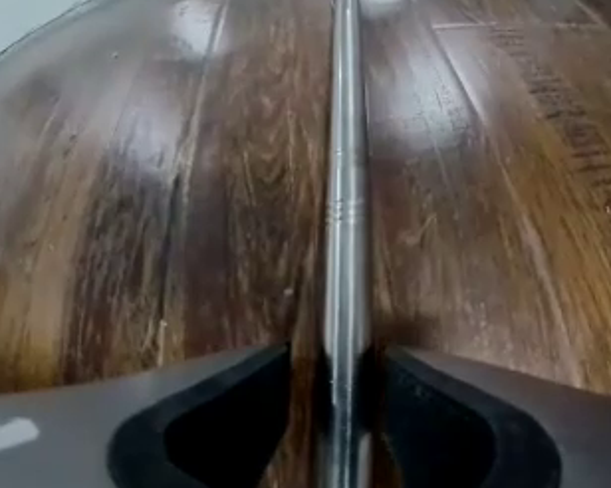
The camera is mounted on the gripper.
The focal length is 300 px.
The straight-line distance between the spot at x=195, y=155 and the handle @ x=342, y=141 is 8 cm.
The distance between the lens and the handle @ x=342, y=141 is 14 cm.
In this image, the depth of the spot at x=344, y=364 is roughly 11 cm.
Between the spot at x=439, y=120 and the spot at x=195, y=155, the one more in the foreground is the spot at x=439, y=120.
